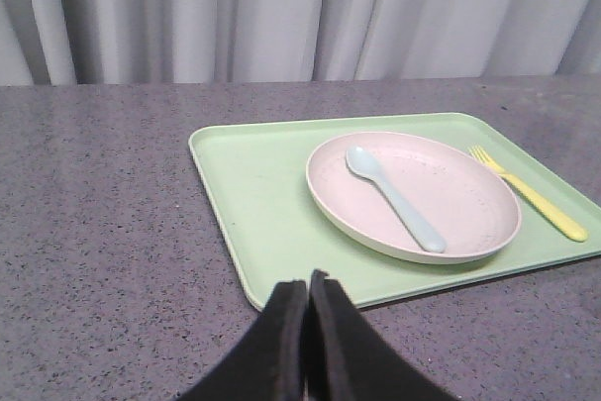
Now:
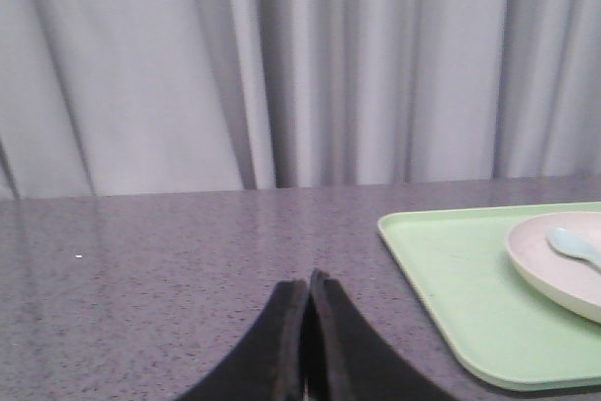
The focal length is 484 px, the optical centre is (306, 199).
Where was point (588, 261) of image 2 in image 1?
[373, 182]
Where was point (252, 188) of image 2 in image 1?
[45, 83]
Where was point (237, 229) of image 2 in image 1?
[22, 142]
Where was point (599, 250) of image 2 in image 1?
[386, 169]
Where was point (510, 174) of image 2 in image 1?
[328, 77]
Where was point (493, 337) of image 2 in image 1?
[281, 266]
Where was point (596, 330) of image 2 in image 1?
[367, 252]
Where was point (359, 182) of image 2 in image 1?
[176, 80]
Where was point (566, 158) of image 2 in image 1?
[379, 63]
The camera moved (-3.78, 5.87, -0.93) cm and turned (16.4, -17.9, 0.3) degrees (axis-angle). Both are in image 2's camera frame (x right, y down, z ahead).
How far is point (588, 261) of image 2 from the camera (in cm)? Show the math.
In image 1: (373, 182)
Lens distortion: small
Without the rotation = (373, 182) rotated by (-16.4, 17.9, -0.3) degrees = (547, 329)
Parallax in y = 329 - 261 = 68 px
Pixels from centre = 329 - 199 = 130 px
Depth = (focal length * move down - pixels from centre * move ahead) / parallax = (484 * 5.87 - 130 * (-0.93)) / 68 = (2841.08 - (-120.9)) / 68 = 2961.98 / 68 = 43.6 cm
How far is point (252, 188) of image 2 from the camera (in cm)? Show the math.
In image 1: (45, 83)
Lens distortion: small
Without the rotation = (45, 83) rotated by (-16.4, 17.9, -0.3) degrees = (221, 230)
Parallax in y = 230 - 188 = 42 px
Pixels from centre = 230 - 199 = 31 px
Depth = (focal length * move down - pixels from centre * move ahead) / parallax = (484 * 5.87 - 31 * (-0.93)) / 42 = (2841.08 - (-28.83)) / 42 = 2869.91 / 42 = 68.3 cm
